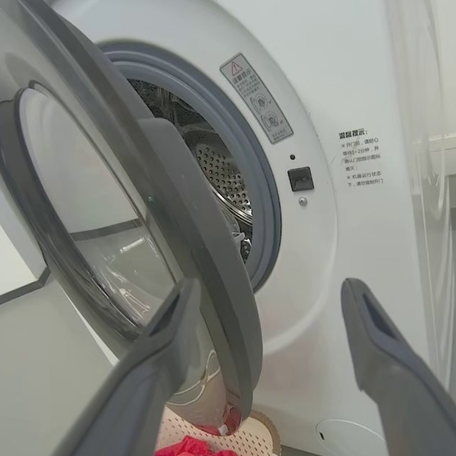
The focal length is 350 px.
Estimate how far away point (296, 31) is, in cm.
24.8
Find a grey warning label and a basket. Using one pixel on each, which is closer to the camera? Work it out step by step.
Grey warning label: pixel (245, 80), depth ≈ 30.0 cm
Basket: pixel (251, 442), depth ≈ 51.3 cm
Comparison: 30.0 < 51.3
Answer: grey warning label
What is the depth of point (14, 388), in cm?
93.5
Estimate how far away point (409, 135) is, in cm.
26.5
